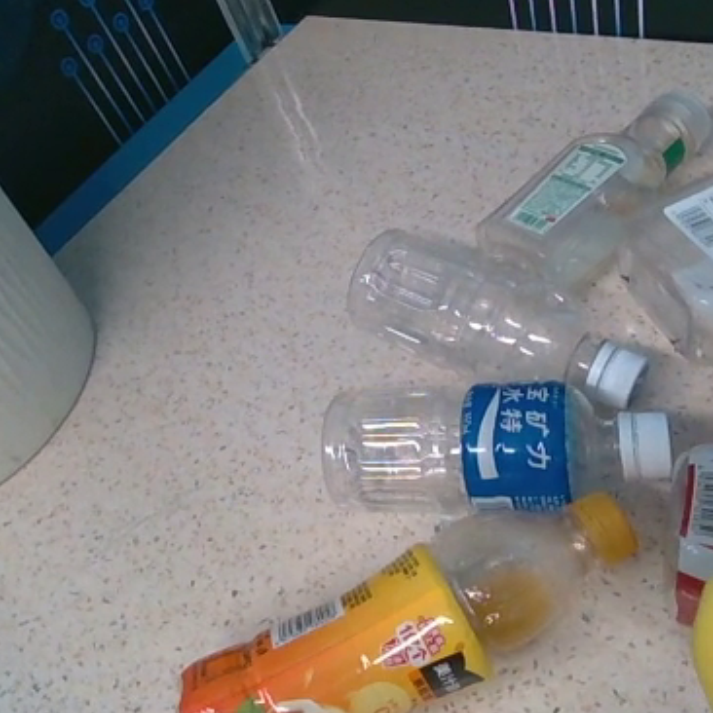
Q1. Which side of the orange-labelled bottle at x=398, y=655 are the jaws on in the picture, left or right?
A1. Left.

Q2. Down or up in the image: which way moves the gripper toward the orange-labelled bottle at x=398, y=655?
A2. Down.

